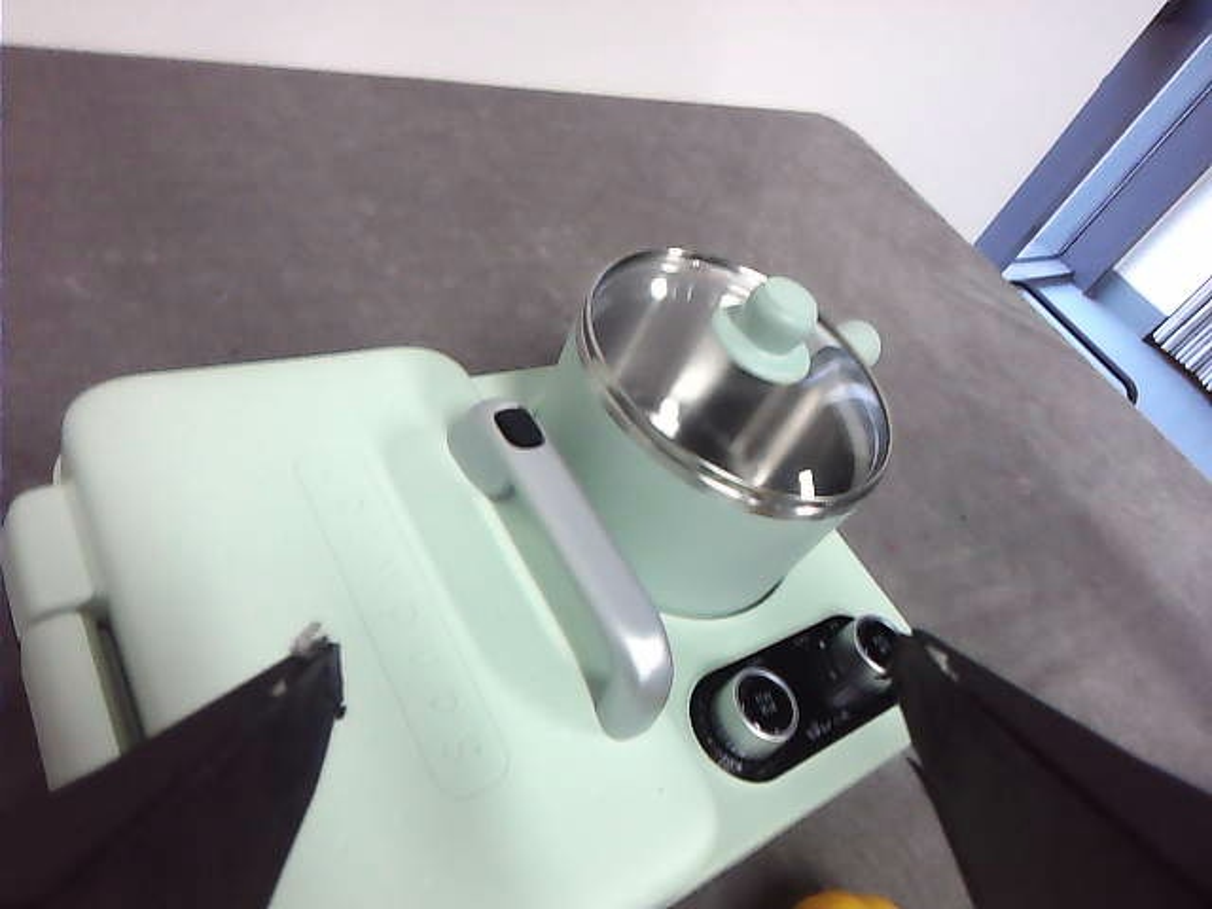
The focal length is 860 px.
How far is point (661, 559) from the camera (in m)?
0.374
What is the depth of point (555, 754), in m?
0.297
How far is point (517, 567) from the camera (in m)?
0.341
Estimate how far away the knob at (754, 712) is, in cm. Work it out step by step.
True span ≈ 3.8 cm
Endpoints: (722, 740), (787, 685)
Span in the image = sqrt((787 - 722)^2 + (740 - 685)^2) = 85 px
Depth = focal length * true span / span in the image = 860 * 3.8 / 85 = 38.4 cm
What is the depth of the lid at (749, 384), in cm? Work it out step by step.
True span ≈ 15.5 cm
Endpoints: (585, 305), (887, 451)
Span in the image = sqrt((887 - 585)^2 + (451 - 305)^2) = 335 px
Depth = focal length * true span / span in the image = 860 * 15.5 / 335 = 39.8 cm
